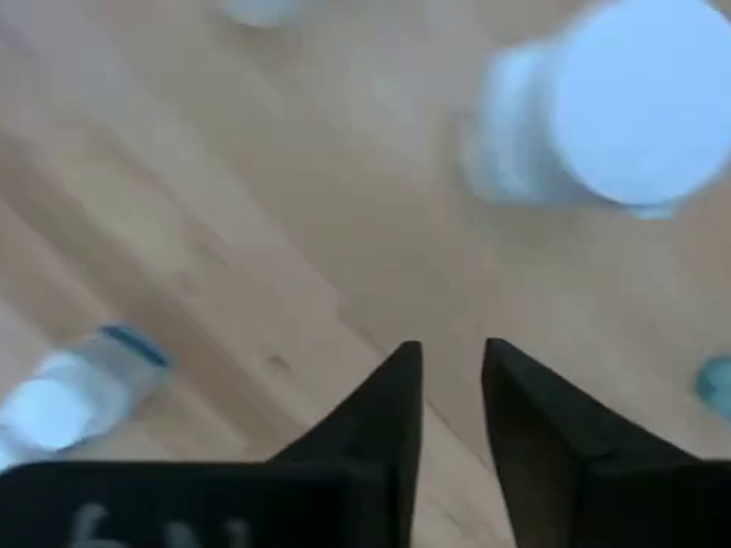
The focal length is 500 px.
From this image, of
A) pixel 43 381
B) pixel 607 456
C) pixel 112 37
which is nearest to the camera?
pixel 607 456

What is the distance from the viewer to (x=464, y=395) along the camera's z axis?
1.113 feet

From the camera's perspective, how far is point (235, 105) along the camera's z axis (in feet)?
1.032

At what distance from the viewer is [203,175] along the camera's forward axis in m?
0.323

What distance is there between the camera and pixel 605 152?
0.103 m

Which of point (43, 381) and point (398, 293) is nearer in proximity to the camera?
point (43, 381)

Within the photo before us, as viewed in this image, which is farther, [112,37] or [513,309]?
[112,37]

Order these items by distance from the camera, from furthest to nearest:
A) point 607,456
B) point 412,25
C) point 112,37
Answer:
point 112,37 → point 412,25 → point 607,456

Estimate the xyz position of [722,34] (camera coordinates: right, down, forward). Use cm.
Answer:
(7.3, -4.9, 9.6)

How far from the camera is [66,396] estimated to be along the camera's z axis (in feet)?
0.857

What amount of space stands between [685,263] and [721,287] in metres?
0.017

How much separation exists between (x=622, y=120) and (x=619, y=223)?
8.2 centimetres

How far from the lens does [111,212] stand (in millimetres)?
329

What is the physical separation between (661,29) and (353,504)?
4.36 inches

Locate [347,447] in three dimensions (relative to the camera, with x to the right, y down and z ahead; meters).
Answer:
(-0.002, 0.022, 0.063)

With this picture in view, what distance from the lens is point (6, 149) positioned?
0.325 m

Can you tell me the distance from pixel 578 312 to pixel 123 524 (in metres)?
0.172

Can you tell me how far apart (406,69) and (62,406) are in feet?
0.765

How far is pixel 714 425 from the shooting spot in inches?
7.31

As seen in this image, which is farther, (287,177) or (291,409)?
(291,409)

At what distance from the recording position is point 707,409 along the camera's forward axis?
0.185 metres

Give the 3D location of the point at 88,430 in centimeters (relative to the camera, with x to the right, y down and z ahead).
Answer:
(-14.2, 8.1, 26.8)

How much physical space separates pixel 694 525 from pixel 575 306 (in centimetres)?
15.0
